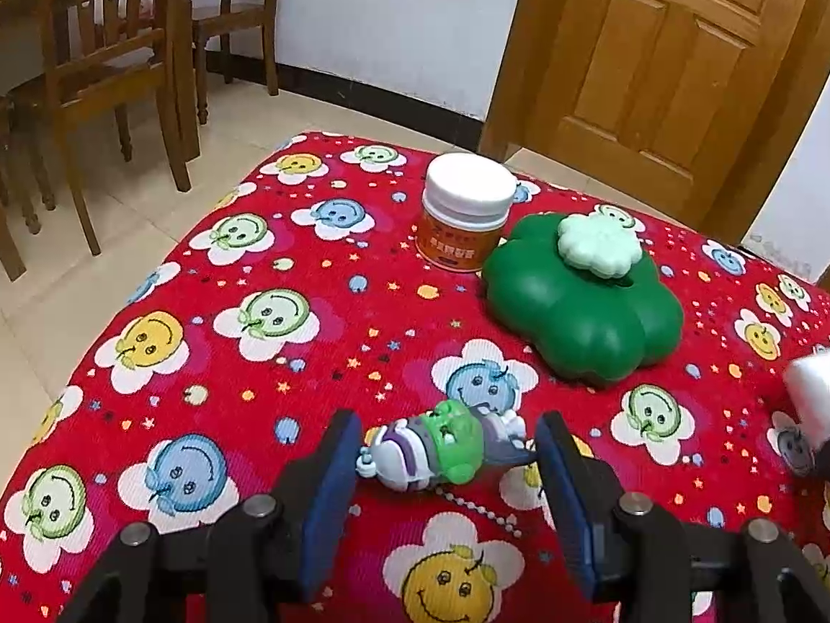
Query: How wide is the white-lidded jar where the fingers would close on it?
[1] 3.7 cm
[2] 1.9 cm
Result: 1
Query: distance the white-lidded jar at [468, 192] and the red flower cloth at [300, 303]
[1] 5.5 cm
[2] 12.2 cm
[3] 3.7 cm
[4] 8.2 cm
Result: 4
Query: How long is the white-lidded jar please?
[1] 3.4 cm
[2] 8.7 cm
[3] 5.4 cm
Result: 3
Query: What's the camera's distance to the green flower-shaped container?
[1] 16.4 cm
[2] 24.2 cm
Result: 1
